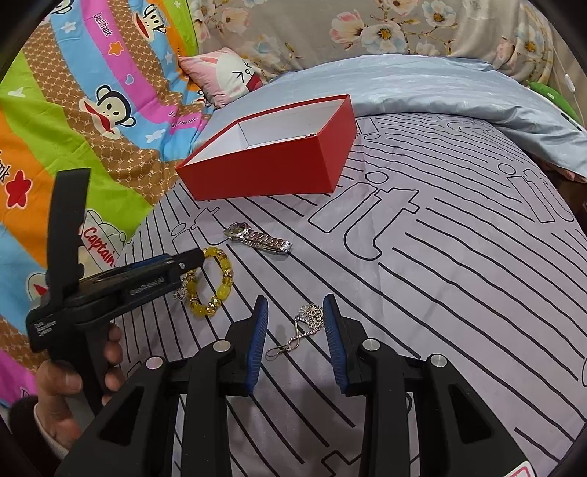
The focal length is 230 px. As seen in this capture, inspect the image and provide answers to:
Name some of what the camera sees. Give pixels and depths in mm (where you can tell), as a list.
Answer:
- colourful cartoon quilt [73, 110]
- bedcover [459, 294]: 122 mm
- pale blue sheet [422, 81]: 398 mm

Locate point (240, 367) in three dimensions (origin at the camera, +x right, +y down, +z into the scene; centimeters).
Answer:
(-1.9, 4.2, 7.0)

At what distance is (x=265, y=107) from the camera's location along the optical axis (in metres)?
0.51

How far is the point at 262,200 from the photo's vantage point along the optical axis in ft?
0.87

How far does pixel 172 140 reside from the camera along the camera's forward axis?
1.712 ft

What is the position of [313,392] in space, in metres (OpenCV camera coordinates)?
(0.011, 0.088, 0.117)

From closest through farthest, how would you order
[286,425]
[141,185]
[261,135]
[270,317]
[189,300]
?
[286,425] < [270,317] < [189,300] < [261,135] < [141,185]

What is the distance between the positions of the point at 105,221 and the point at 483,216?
540 mm

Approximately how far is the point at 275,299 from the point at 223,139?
33.0 cm

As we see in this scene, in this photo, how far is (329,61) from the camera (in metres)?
0.86

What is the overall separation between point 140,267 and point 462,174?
30.7 centimetres

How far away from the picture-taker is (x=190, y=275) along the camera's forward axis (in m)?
0.22

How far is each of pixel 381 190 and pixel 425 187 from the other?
0.05 meters

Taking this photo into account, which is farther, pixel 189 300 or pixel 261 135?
pixel 261 135

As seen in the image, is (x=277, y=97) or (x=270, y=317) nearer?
(x=270, y=317)

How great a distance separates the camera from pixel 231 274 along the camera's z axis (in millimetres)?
202

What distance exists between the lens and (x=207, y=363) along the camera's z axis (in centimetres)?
6.7

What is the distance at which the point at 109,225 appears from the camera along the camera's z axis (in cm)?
31.5
